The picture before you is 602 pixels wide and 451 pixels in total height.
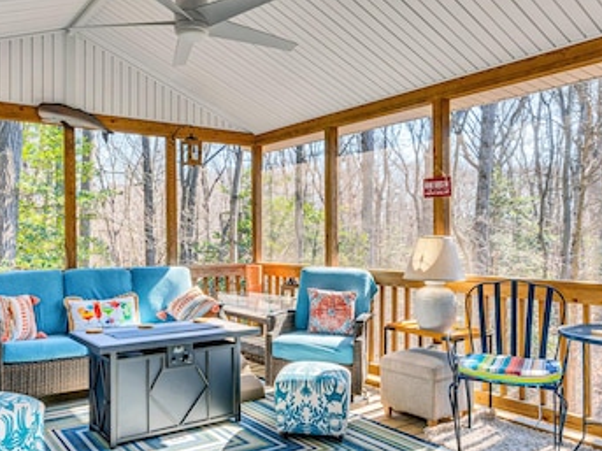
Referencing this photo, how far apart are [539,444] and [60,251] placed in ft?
14.8

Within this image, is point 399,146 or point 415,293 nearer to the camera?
point 415,293

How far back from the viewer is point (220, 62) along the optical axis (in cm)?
551

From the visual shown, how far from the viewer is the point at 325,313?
4.82m

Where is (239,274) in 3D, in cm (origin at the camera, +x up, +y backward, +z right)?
(-60, -668, -75)

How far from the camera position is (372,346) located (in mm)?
5550

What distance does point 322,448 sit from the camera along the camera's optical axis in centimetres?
354

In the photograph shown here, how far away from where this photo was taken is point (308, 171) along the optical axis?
6.40 m

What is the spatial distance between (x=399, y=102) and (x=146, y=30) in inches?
96.9

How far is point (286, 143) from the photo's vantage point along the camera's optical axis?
654 cm

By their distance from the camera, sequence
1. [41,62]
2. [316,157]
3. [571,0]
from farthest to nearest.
[316,157] → [41,62] → [571,0]

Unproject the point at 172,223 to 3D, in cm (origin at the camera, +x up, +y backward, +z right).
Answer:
(2, -609, -143)

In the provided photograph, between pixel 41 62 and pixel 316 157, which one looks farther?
pixel 316 157

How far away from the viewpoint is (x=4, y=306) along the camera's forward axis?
428 cm

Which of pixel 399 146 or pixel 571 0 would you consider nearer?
pixel 571 0

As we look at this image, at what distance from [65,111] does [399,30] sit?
3.13m

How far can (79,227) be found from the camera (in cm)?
571

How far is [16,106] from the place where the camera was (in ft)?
16.7

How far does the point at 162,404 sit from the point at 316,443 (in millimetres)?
1057

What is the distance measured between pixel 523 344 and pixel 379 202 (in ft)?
7.06

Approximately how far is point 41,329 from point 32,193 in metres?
1.78

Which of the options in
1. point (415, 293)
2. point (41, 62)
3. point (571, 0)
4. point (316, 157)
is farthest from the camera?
point (316, 157)

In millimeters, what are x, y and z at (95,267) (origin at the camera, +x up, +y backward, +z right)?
(-410, -5251, -1997)
